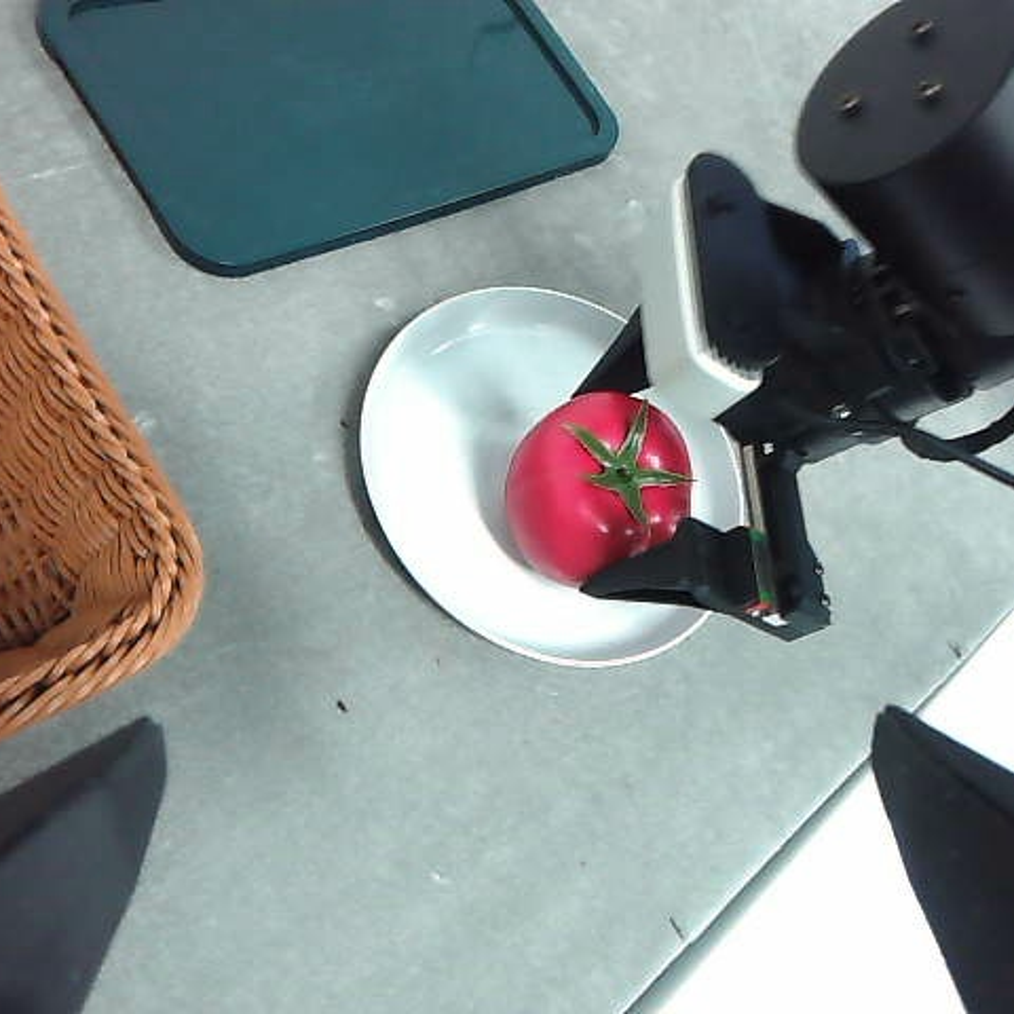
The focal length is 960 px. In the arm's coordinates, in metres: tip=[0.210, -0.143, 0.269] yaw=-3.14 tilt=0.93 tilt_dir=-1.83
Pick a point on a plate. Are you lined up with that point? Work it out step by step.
Plate: at (491, 360)
Going straight down, the gripper lands at: (290, 945)
Offset right in the picture ≈ 0.061 m
Offset up in the picture ≈ 0.255 m
Picture right, in the arm's axes = (cos(yaw), sin(yaw)) = (cos(-3.14), sin(-3.14)) = (-1.000, -0.002)
Picture up, in the arm's axes = (-sin(yaw), cos(yaw)) = (0.002, -1.000)
Move = offset right · picture right + offset up · picture up = 0.061 · (-1.000, -0.002) + 0.255 · (0.002, -1.000) = (-0.060, -0.255) m
Goal = tip + move = (0.210, -0.143) + (-0.060, -0.255) = (0.150, -0.398) m
Length of the move = √((-0.060)² + (-0.255)²) = 0.262 m
Lined up (within 0.02 m)? 0.262 ≥ 0.02, so no
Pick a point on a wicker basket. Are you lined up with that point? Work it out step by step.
Wicker basket: at (15, 558)
Going straight down, the gripper lands at: (290, 945)
Offset right in the picture ≈ -0.112 m
Offset up in the picture ≈ 0.119 m
Picture right, in the arm's axes = (cos(yaw), sin(yaw)) = (cos(-3.14), sin(-3.14)) = (-1.000, -0.002)
Picture up, in the arm's axes = (-sin(yaw), cos(yaw)) = (0.002, -1.000)
Move = offset right · picture right + offset up · picture up = -0.112 · (-1.000, -0.002) + 0.119 · (0.002, -1.000) = (0.112, -0.119) m
Goal = tip + move = (0.210, -0.143) + (0.112, -0.119) = (0.322, -0.262) m
Length of the move = √(0.112² + (-0.119)²) = 0.163 m
Lined up (within 0.02 m)? 0.163 ≥ 0.02, so no
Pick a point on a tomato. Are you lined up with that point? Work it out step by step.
Tomato: at (598, 476)
Going straight down, the gripper lands at: (290, 945)
Offset right in the picture ≈ 0.089 m
Offset up in the picture ≈ 0.161 m
Picture right, in the arm's axes = (cos(yaw), sin(yaw)) = (cos(-3.14), sin(-3.14)) = (-1.000, -0.002)
Picture up, in the arm's axes = (-sin(yaw), cos(yaw)) = (0.002, -1.000)
Move = offset right · picture right + offset up · picture up = 0.089 · (-1.000, -0.002) + 0.161 · (0.002, -1.000) = (-0.089, -0.161) m
Goal = tip + move = (0.210, -0.143) + (-0.089, -0.161) = (0.121, -0.304) m
Length of the move = √((-0.089)² + (-0.161)²) = 0.184 m
Lined up (within 0.02 m)? 0.184 ≥ 0.02, so no
